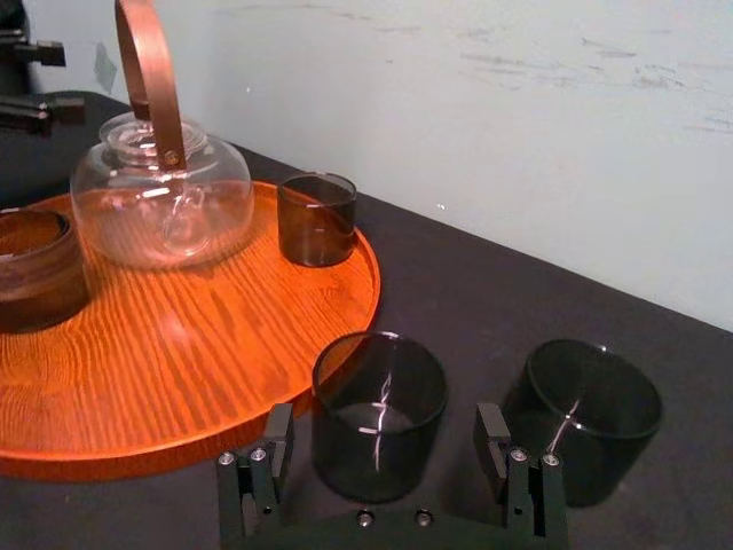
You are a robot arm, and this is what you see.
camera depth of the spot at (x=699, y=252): 35.9 cm.
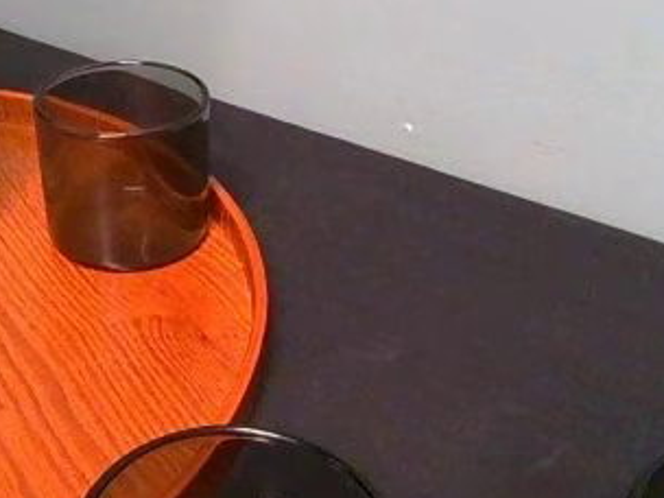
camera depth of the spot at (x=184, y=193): 32.3 cm.
